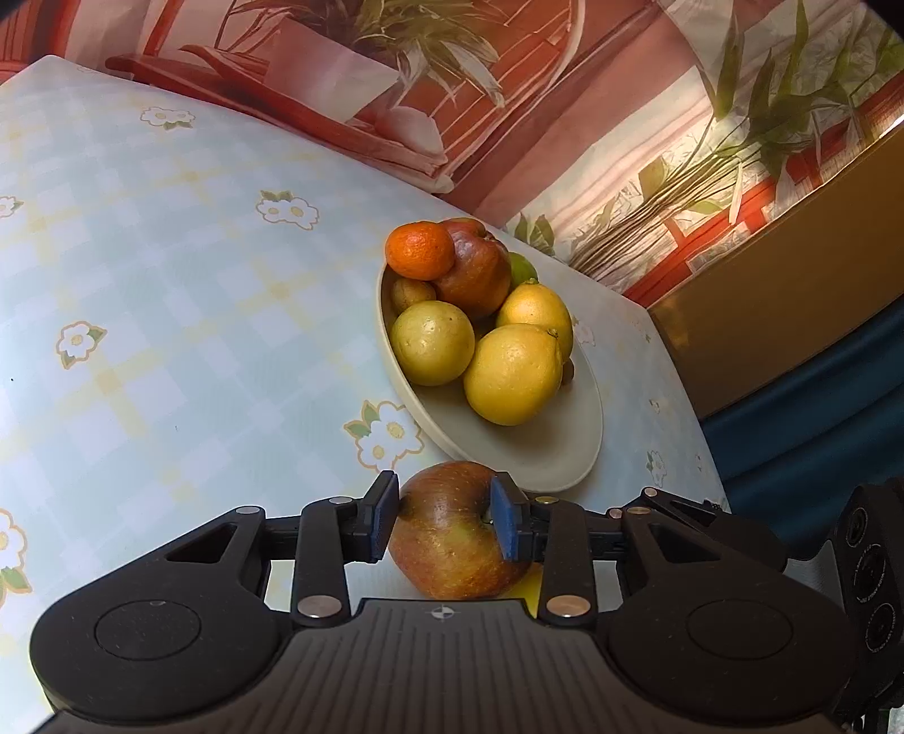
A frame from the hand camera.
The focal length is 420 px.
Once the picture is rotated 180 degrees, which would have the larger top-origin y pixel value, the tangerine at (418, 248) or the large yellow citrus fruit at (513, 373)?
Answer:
The tangerine
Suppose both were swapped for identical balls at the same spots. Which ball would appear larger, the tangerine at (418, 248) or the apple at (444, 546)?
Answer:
The apple
